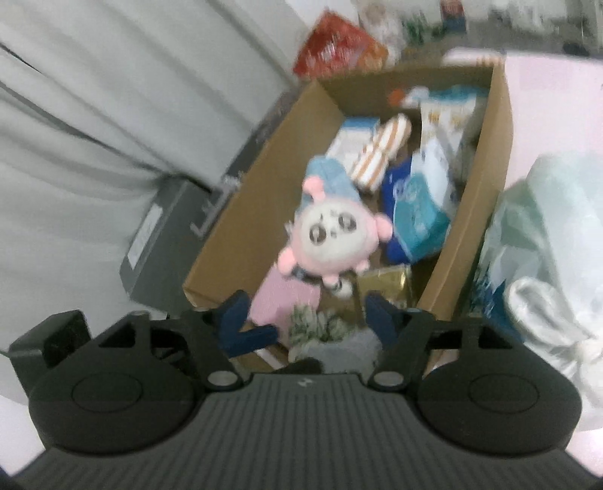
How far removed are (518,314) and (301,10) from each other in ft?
5.628

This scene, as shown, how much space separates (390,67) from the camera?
33.6 cm

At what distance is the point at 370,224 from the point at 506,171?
201mm

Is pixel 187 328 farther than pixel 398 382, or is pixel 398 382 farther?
pixel 187 328

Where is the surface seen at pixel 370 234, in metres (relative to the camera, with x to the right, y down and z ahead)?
(0.071, -0.013, 0.309)

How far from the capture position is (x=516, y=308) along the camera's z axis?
0.139 m

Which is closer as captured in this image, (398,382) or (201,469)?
(201,469)

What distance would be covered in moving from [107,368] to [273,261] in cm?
37.9

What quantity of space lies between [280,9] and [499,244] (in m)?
1.689

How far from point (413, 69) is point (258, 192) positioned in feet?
0.934

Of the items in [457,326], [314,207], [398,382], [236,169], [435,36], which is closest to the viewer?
[398,382]

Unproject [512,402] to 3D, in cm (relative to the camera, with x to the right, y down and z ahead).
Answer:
(4.6, 3.5, 4.3)

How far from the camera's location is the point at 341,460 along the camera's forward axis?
0.038m

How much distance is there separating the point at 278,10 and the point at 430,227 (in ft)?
5.356

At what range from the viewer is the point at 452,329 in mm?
78

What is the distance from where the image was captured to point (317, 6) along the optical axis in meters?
1.135

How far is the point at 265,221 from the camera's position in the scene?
41.5 cm

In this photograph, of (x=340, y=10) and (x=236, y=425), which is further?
(x=340, y=10)

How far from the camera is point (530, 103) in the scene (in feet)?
1.022

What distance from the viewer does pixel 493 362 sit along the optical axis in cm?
5.5

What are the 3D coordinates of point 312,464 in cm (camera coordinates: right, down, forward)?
(0.1, 3.7, 3.8)

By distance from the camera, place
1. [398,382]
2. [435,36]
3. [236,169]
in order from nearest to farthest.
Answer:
[398,382]
[236,169]
[435,36]

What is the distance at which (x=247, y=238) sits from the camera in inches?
15.46
